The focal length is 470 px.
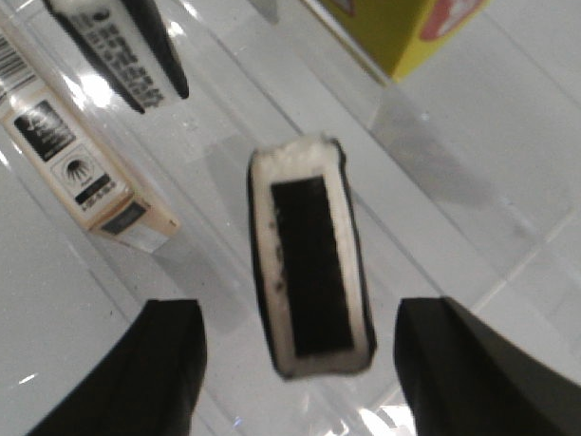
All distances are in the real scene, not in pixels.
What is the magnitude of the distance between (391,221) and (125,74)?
0.165 metres

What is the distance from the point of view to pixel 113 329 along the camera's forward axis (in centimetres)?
25.5

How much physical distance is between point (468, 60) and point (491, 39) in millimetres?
21

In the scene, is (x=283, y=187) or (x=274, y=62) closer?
(x=283, y=187)

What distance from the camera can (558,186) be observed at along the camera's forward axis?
0.907 feet

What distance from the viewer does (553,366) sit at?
258 millimetres

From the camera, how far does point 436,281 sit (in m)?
0.264

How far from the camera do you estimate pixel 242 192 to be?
0.878ft

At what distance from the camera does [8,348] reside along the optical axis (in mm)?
251

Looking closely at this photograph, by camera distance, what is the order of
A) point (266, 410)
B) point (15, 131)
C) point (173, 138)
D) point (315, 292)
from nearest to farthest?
point (315, 292) → point (15, 131) → point (266, 410) → point (173, 138)

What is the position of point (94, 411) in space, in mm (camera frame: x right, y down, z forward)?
(-32, 31, 77)

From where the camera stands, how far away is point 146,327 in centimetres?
10.1

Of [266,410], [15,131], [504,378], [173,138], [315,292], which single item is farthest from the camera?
[173,138]

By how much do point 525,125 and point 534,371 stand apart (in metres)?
0.240

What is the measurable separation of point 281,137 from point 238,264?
3.09 inches

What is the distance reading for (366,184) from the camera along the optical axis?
27.3 centimetres

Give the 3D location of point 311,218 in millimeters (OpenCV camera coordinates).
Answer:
(5, 0, 114)

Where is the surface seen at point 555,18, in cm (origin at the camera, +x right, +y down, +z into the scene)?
(16.8, -12.6, 29.7)

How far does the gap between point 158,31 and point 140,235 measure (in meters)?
0.096

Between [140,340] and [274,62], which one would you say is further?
[274,62]

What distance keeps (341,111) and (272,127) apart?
0.042 meters

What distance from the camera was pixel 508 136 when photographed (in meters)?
0.281

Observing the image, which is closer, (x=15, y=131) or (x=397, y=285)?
(x=15, y=131)
